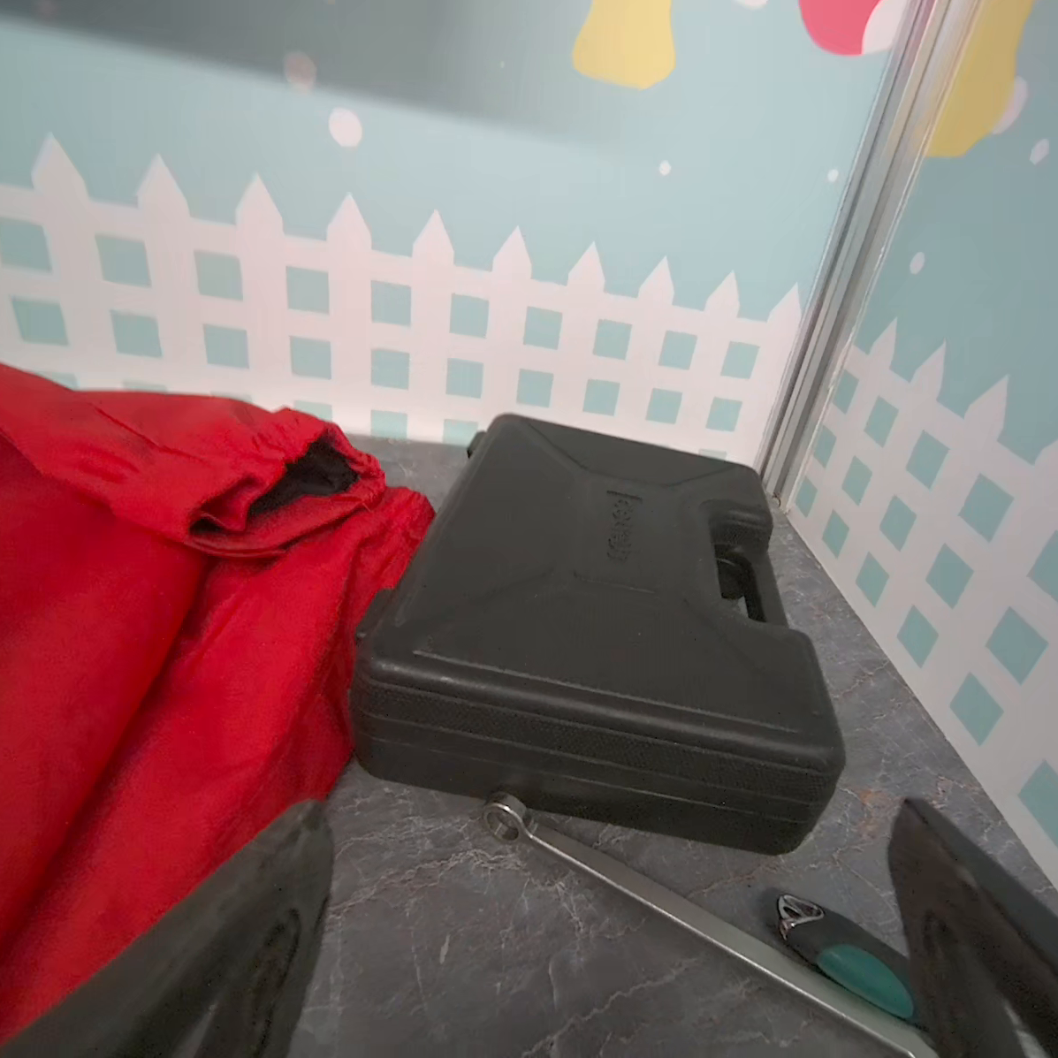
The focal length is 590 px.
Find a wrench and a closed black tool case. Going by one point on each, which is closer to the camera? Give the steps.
Wrench: pixel (657, 893), depth: about 22.0 cm
Closed black tool case: pixel (585, 620), depth: about 25.0 cm
Depths: 22.0 < 25.0
Closer to the camera: wrench
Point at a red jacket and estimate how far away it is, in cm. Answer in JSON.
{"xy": [50, 594], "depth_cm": 20.8}
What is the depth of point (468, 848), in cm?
22.3
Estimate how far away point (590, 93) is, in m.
0.434
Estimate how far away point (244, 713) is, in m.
0.213
